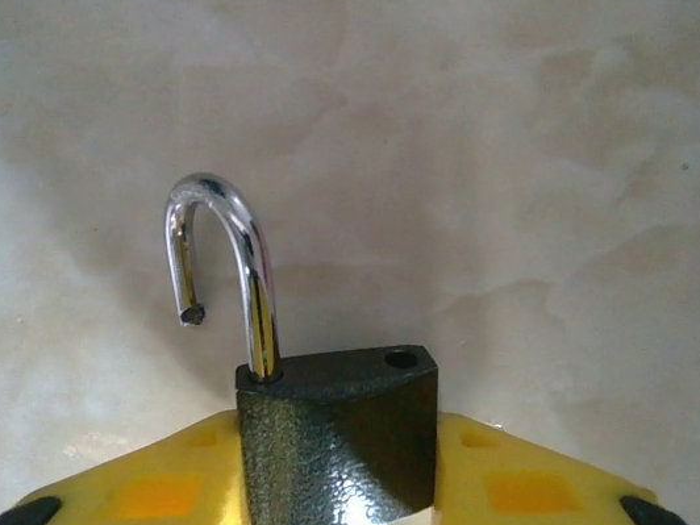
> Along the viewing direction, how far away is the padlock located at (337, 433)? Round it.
3 in
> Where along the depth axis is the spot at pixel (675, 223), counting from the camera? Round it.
4 in
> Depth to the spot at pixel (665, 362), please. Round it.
4 in
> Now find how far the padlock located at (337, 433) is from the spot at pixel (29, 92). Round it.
3 in
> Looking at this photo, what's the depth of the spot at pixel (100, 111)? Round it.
4 in
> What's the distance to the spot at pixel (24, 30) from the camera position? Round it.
4 in
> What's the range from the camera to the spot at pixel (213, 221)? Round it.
4 in
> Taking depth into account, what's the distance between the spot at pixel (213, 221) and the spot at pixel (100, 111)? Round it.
1 in
